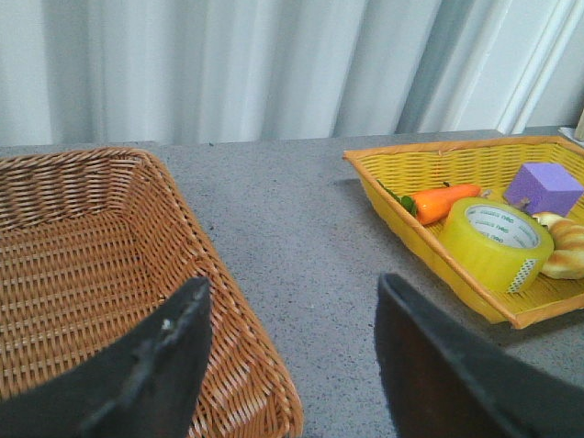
Is it the spot at 544,189 or the spot at 252,412 that's closer to the camera?
Answer: the spot at 252,412
How far into the scene is the spot at 375,380, counting from the camera?
Answer: 14.9 inches
Range to the spot at 423,332?
Answer: 3.2 inches
Which one is farther, camera-wise: the spot at 414,209 or the spot at 263,404?
Answer: the spot at 414,209
What distance separates the spot at 262,58 from the camera?
Answer: 24.4 inches
